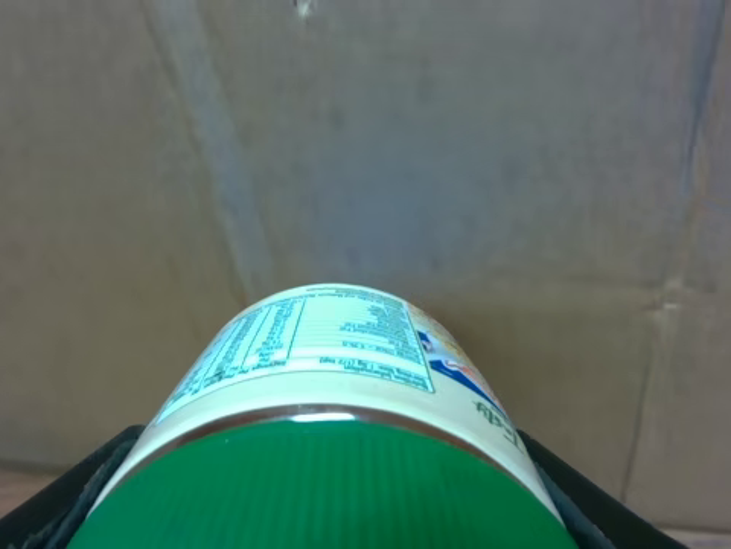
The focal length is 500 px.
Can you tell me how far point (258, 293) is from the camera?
0.185m

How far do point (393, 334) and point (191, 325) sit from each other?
131 millimetres

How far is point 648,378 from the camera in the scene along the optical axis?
18.0cm

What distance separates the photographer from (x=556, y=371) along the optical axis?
0.183m

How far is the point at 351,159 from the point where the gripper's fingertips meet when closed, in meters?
0.090

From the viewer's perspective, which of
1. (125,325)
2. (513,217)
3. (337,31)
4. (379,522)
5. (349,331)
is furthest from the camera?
(125,325)

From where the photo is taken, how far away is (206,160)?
0.519 feet

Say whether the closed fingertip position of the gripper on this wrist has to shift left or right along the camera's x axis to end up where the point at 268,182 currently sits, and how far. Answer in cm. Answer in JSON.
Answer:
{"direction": "left", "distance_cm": 2.5}

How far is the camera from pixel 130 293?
0.195 m

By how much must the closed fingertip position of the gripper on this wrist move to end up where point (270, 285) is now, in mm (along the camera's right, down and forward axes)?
(-29, -30, 87)

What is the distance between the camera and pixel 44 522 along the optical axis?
2.26 inches

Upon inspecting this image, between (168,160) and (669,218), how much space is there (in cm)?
15.5

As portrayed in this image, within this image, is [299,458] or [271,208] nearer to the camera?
[299,458]

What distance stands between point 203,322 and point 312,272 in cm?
5.6

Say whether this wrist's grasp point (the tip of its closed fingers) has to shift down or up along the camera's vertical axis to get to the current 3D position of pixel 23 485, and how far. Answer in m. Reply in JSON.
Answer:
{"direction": "down", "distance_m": 0.092}

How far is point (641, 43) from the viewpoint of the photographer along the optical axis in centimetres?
12.5

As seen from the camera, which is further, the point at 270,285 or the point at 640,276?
the point at 270,285

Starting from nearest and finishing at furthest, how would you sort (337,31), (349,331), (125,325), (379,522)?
(379,522)
(349,331)
(337,31)
(125,325)

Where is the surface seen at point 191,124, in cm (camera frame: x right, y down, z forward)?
(-5.5, -4.7, 15.2)

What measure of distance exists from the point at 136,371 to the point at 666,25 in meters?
0.228

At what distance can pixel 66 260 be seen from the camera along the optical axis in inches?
7.51

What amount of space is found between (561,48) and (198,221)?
123mm

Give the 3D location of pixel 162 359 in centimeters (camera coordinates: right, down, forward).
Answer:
(-9.0, 3.7, 21.3)

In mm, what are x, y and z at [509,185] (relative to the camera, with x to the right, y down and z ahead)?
(42, -26, 149)

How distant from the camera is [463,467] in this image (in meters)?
0.064

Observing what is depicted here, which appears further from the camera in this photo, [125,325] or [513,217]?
[125,325]

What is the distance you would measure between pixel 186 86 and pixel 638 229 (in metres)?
0.142
